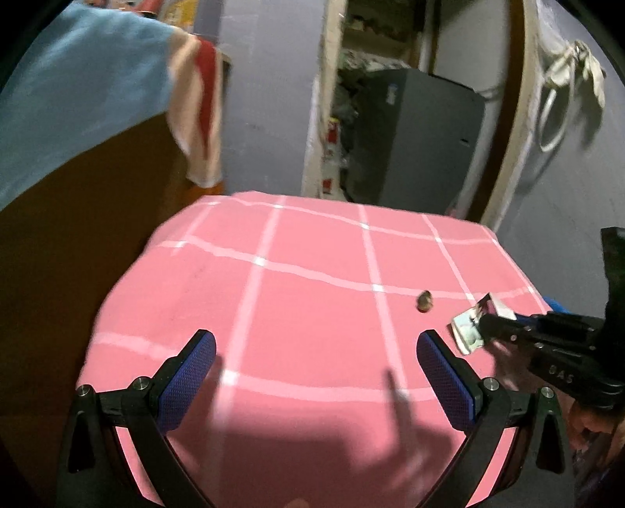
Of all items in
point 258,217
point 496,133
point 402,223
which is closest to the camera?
point 258,217

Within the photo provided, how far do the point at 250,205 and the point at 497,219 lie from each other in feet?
3.019

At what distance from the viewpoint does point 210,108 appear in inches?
12.73

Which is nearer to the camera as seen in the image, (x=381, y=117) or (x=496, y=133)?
(x=496, y=133)

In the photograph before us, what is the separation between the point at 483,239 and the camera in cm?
29.1

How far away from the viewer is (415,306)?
195 mm

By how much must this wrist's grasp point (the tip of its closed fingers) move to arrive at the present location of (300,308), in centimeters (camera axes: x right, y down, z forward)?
(-1.0, -0.2, 4.1)

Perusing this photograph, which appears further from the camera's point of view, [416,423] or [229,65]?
[229,65]

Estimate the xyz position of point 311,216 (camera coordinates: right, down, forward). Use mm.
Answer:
(-2, -55, 274)

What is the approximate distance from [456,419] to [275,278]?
157mm

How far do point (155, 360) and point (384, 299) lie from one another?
0.589ft

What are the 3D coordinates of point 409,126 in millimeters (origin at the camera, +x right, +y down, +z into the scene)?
(401, -574, 827)

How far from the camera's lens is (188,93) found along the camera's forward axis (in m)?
0.234

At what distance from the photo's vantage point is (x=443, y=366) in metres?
0.078

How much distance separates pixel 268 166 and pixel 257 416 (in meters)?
0.579

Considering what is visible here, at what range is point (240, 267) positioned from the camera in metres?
0.185

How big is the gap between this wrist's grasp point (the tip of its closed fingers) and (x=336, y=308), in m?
0.052

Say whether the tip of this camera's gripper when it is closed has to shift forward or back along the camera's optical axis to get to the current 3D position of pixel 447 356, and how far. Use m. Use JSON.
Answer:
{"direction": "back", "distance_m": 0.049}

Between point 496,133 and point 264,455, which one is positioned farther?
point 496,133

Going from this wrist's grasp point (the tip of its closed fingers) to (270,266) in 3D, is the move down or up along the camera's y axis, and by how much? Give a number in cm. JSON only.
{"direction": "up", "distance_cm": 3.2}

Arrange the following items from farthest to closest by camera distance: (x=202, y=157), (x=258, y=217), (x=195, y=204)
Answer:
(x=202, y=157) > (x=195, y=204) > (x=258, y=217)

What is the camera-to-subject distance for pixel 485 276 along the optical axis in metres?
0.237

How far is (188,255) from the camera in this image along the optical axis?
17.4 centimetres

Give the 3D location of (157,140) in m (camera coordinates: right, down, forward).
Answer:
(-0.181, -0.142, 0.205)

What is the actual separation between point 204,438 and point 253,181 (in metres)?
0.599

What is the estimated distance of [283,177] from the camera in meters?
0.601

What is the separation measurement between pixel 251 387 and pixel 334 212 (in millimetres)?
230
